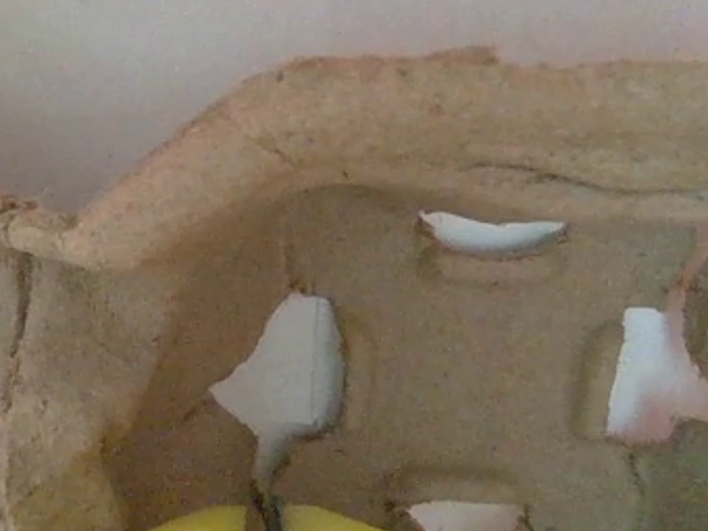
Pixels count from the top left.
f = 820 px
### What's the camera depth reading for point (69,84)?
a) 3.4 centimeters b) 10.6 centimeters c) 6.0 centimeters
b

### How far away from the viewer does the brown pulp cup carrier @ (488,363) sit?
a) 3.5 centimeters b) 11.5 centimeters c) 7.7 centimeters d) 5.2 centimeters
b

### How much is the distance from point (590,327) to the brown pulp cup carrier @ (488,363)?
1.4 centimeters

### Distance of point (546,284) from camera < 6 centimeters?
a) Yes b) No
b

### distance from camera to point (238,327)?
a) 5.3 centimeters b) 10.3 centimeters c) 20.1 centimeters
b

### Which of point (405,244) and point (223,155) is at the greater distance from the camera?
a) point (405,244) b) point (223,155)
a

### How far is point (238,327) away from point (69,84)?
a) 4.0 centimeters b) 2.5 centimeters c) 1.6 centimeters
a

